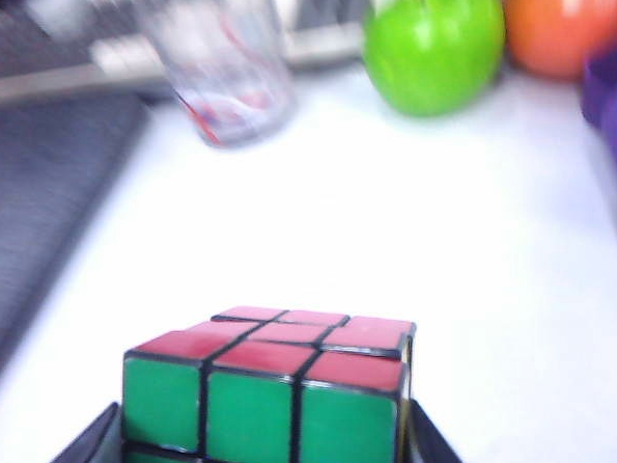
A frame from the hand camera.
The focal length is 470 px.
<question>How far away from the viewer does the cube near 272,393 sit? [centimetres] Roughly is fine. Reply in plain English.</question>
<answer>The camera sees the cube near 272,393 at a depth of 9 centimetres.</answer>
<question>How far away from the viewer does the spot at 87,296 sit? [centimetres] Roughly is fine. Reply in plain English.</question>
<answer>The camera sees the spot at 87,296 at a depth of 26 centimetres.</answer>
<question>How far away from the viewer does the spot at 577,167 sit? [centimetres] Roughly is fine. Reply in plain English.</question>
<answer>The camera sees the spot at 577,167 at a depth of 25 centimetres.</answer>
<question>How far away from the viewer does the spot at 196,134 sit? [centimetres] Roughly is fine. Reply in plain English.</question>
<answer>The camera sees the spot at 196,134 at a depth of 35 centimetres.</answer>
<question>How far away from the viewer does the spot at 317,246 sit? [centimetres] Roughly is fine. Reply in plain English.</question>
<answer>The camera sees the spot at 317,246 at a depth of 25 centimetres.</answer>
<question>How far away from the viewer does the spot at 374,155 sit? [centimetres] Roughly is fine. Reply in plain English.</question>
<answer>The camera sees the spot at 374,155 at a depth of 29 centimetres.</answer>
